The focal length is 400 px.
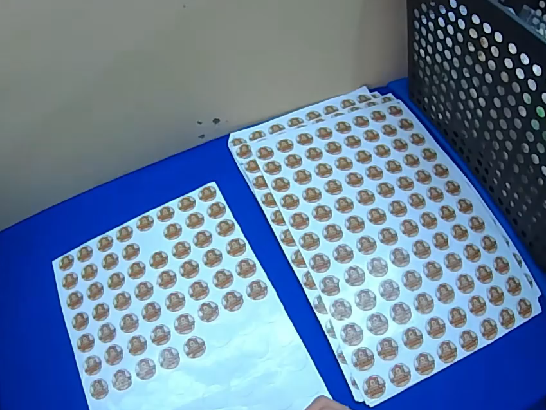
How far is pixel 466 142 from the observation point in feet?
1.977

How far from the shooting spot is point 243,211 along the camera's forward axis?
63.2 cm

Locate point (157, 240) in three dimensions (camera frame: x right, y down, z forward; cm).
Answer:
(-18.5, 5.6, 61.3)

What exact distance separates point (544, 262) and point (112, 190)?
72.3 cm

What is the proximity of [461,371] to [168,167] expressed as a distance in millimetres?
579

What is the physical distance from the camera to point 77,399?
46.9 cm

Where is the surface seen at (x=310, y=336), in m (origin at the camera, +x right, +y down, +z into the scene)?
(0.052, 0.174, 0.508)

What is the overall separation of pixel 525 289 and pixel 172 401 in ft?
1.811

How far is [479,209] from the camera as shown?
60.1 centimetres

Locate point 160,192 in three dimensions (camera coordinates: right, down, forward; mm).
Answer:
(-193, -24, 664)

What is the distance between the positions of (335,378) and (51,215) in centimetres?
53.6

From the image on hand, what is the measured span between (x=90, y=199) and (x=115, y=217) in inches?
2.36

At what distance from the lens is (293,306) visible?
535 mm

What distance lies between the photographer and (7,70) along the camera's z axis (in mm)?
515

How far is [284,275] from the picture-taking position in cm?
56.2

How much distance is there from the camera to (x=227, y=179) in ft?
2.205

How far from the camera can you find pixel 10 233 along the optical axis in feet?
1.950
